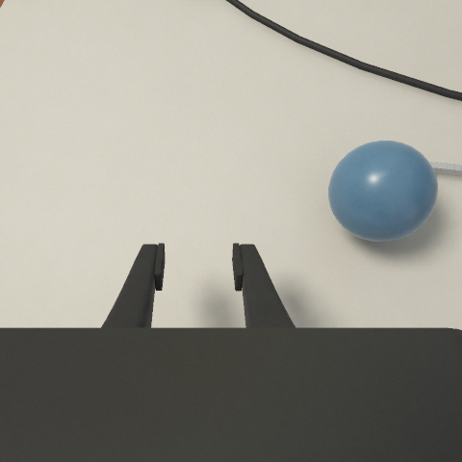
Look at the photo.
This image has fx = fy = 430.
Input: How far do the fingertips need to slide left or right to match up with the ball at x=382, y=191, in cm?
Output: right by 6 centimetres
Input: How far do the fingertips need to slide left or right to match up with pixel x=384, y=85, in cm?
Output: right by 9 centimetres
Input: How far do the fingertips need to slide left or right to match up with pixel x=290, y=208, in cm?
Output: right by 4 centimetres
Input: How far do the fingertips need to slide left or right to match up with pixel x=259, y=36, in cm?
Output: right by 3 centimetres
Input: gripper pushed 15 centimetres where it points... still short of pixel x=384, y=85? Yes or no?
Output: no
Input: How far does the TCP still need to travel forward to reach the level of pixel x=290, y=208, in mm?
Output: 40 millimetres
